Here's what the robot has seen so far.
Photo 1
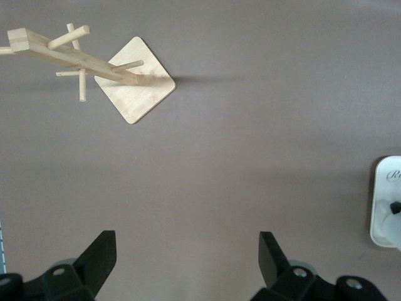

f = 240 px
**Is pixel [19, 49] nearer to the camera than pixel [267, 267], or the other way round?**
pixel [267, 267]

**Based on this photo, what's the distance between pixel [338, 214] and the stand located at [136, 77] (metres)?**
0.599 meters

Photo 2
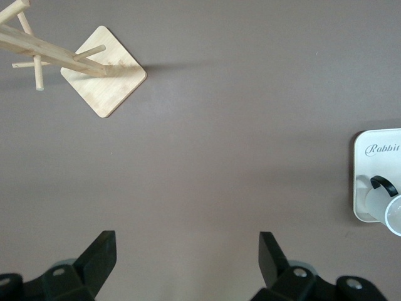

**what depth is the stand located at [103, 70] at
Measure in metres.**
0.567 meters

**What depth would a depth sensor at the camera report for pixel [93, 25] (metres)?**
0.578 meters

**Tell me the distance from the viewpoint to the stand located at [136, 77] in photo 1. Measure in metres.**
0.593 meters

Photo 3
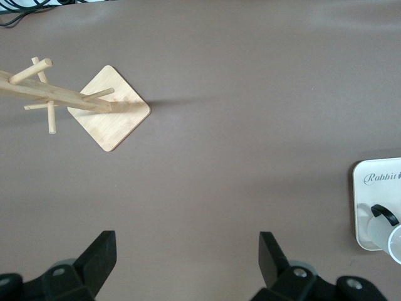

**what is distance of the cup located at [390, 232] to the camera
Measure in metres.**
0.506 meters

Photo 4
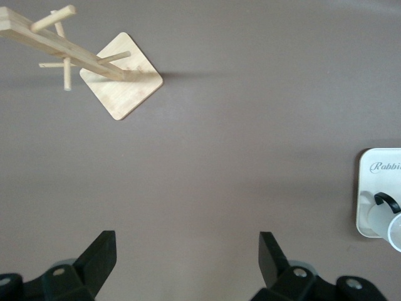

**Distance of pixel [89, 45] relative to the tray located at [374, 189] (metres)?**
0.791 meters

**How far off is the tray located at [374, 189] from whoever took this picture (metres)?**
0.583 meters

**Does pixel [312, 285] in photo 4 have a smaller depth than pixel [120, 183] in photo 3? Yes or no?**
yes

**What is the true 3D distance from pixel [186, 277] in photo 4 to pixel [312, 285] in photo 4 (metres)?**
0.633 meters

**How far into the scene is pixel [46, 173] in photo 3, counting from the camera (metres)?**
0.644 meters

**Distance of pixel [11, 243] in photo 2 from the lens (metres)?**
0.692 meters

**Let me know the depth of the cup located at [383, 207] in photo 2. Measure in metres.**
0.501 meters

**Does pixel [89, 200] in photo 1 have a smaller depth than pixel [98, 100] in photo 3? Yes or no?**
no

